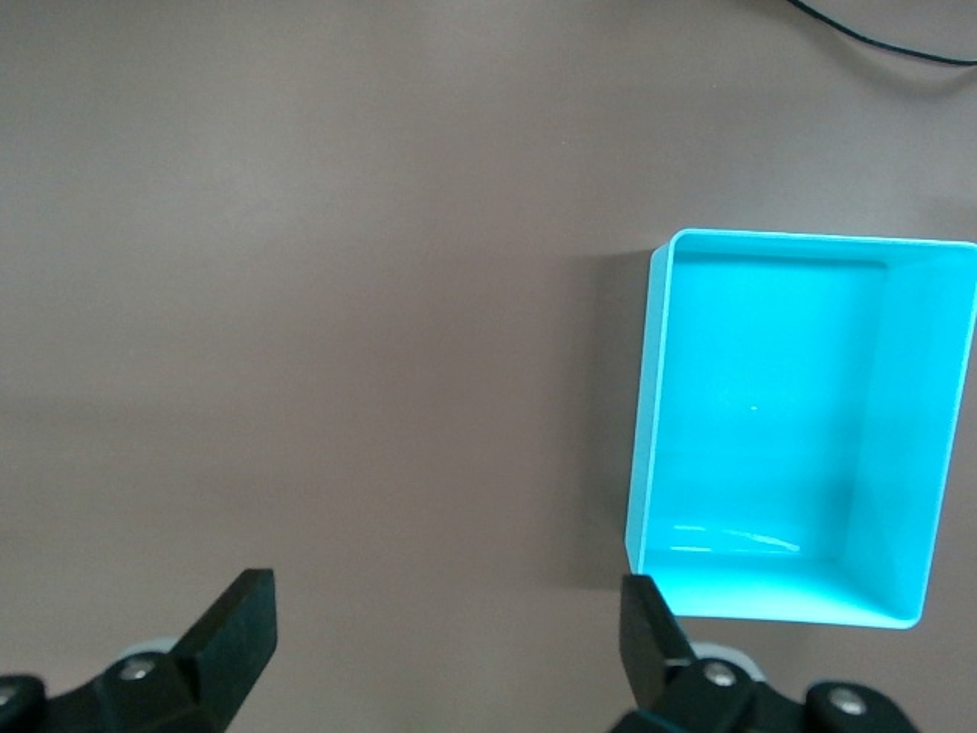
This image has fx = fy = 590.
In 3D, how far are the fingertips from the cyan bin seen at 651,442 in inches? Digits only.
13.7
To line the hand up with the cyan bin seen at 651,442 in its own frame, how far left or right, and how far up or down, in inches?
right by 5.7 and down by 1.5
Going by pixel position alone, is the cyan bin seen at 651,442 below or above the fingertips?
above
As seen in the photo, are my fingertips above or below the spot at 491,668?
above
